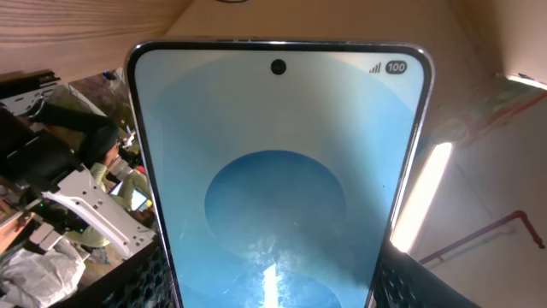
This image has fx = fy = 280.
Taking the spot at pixel 161,57 as the reference, how far behind it is the spot at pixel 73,100 in depth (feet)? Round it. Write numbers in words.

Six feet.

Tell me if the spot at pixel 345,239 is beyond 0.2 feet from the camera. Yes or no?

Yes.

What's the range from the camera to the spot at pixel 465,154 (feet)? Round it. Write numbers in words.

Eight feet.

Could you check if the spot at pixel 30,278 is closer to the camera than 3 feet? Yes or no?

No.

What distance is the spot at pixel 38,292 from the camera at (feet)? Round it. Write numbers in words.

Five feet.

Not the pixel distance, the real one: how far is the spot at pixel 30,278 from the spot at pixel 345,239 (feet)? Round it. Write numbers in words.

Seven feet.

Would the spot at pixel 379,266 be more than 0.2 feet from the camera in this shot? Yes or no?

Yes.

The spot at pixel 161,57 from the spot at pixel 38,292, distance (feet)? Round it. Write numbers in words.

Seven feet.

